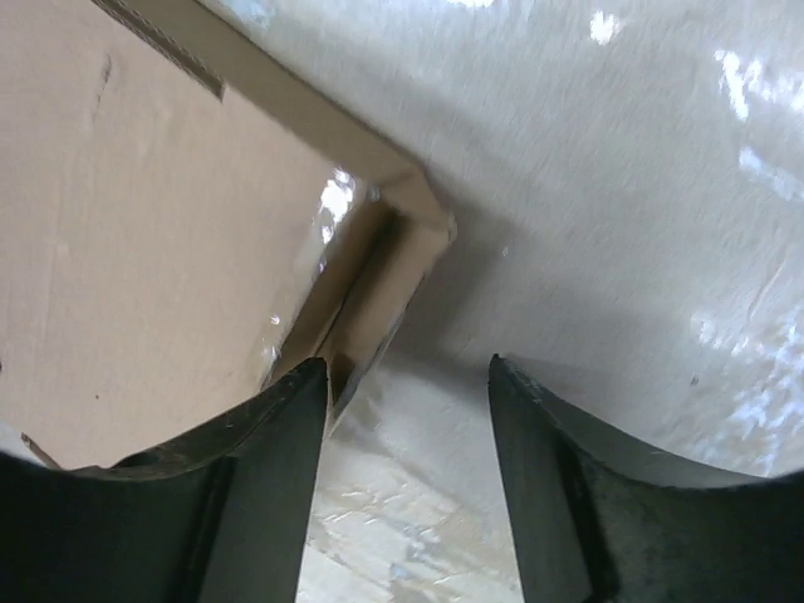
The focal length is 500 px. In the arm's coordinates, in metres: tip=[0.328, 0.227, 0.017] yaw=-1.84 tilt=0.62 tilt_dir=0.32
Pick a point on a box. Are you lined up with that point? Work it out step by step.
Box: at (152, 239)
Spot straight below the gripper: (420, 353)
Offset right in the picture ≈ -0.069 m
Offset up in the picture ≈ 0.038 m
Picture right, in the arm's axes = (cos(yaw), sin(yaw)) = (cos(-1.84), sin(-1.84)) = (-0.266, -0.964)
Picture up, in the arm's axes = (-sin(yaw), cos(yaw)) = (0.964, -0.266)
Move = offset right * picture right + offset up * picture up = -0.069 * (-0.266, -0.964) + 0.038 * (0.964, -0.266) = (0.055, 0.056) m
Goal = tip + move = (0.328, 0.227) + (0.055, 0.056) = (0.383, 0.283) m
Distance to move = sqrt(0.055^2 + 0.056^2) = 0.078 m
Lined up (within 0.02 m)? 0.078 >= 0.02, so no
